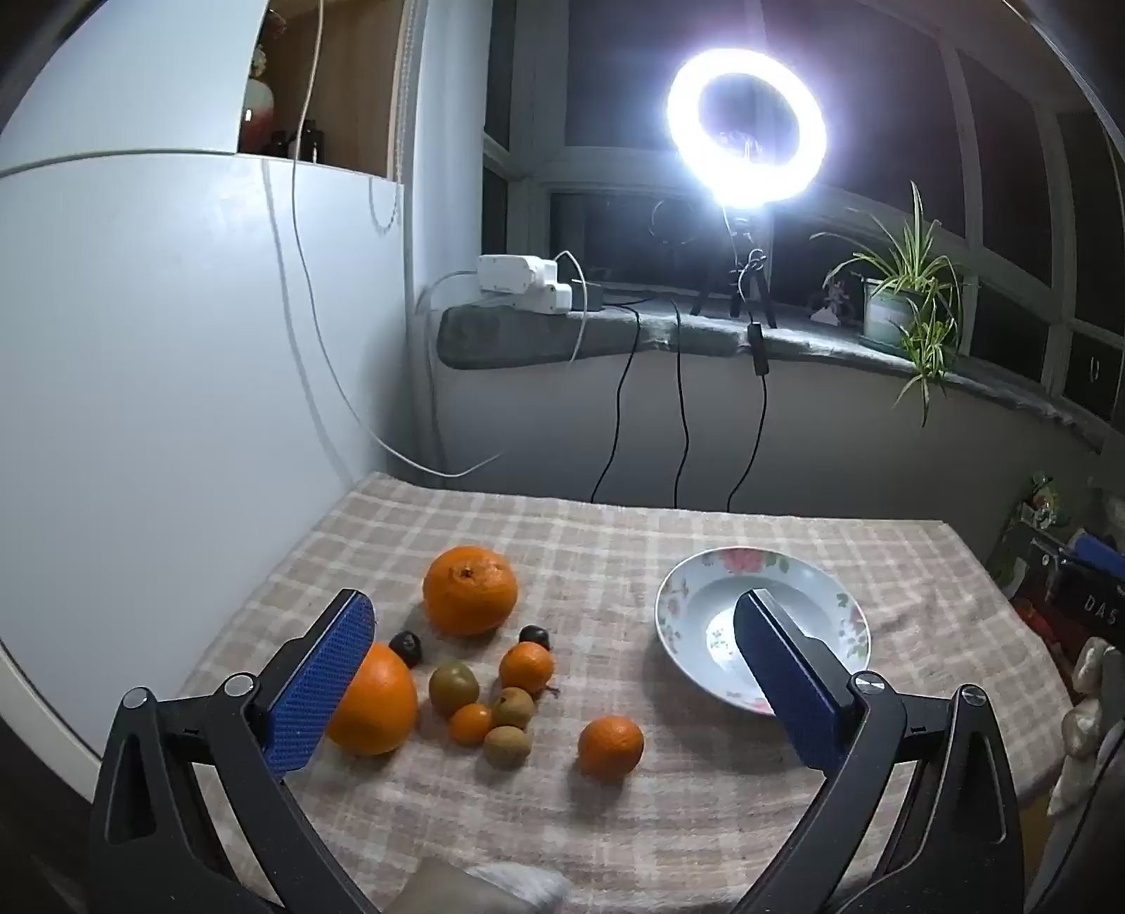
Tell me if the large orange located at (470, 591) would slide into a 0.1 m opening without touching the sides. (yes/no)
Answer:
Yes.
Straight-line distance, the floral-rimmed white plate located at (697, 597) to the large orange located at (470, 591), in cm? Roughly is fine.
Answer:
18 cm.
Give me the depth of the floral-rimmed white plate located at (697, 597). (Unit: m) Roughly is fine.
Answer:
0.32 m.
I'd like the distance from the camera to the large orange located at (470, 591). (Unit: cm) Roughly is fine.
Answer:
29 cm.
